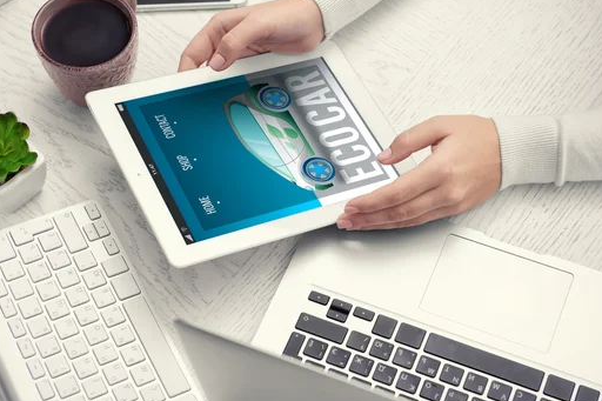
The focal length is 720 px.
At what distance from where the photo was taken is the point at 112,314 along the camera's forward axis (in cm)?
65

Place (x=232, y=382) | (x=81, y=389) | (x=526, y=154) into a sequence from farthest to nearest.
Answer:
(x=526, y=154) → (x=81, y=389) → (x=232, y=382)

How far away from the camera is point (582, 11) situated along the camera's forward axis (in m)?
0.86

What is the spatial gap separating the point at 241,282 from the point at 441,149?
241 mm

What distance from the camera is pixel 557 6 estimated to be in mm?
859

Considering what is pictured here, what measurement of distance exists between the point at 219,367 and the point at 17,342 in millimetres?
234

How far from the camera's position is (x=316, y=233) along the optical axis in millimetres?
709

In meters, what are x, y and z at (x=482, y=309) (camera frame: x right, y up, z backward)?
(0.17, -0.10, -0.67)

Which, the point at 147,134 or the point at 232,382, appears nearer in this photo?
the point at 232,382

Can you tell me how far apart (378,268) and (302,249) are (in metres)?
0.08

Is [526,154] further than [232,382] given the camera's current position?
Yes

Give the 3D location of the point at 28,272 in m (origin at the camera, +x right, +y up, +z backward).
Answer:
(-0.25, -0.07, -0.66)

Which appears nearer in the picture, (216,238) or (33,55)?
(216,238)

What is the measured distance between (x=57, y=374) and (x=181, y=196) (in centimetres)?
19

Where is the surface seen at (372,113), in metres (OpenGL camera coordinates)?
(0.07, 0.09, -0.75)

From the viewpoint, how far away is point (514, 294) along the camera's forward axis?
68 centimetres

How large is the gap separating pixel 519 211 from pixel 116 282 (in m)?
0.41

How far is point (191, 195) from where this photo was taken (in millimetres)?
681

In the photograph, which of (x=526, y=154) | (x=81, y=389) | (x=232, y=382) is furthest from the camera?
(x=526, y=154)

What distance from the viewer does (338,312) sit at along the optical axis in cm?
67

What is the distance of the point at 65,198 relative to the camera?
730 millimetres

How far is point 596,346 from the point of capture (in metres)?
0.66

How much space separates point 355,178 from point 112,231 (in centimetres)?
24
